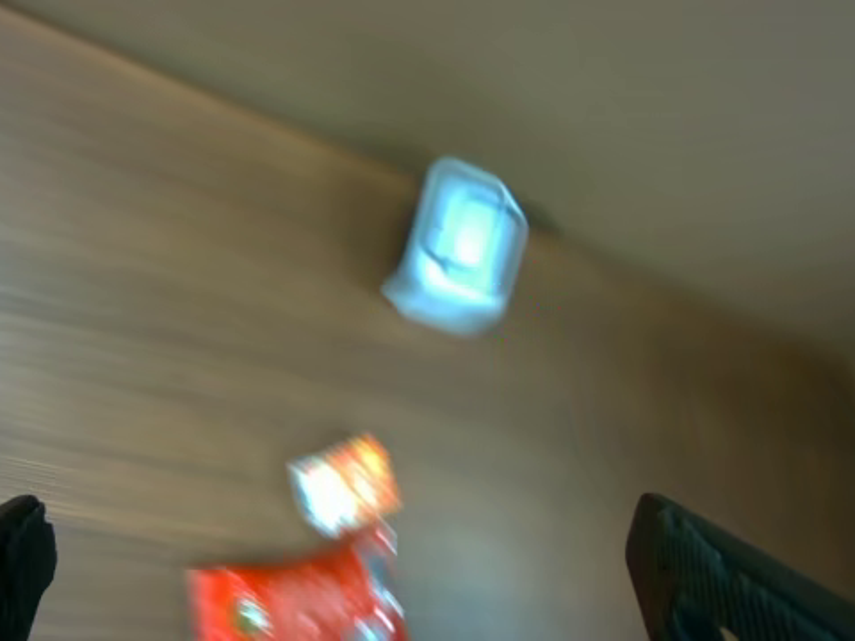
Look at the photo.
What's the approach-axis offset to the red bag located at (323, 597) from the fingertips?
Approx. 226 mm.
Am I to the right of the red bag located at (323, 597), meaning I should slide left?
Yes.
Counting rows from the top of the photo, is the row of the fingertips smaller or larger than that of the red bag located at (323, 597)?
Smaller.
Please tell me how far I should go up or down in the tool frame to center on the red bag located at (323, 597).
Down 303 mm.
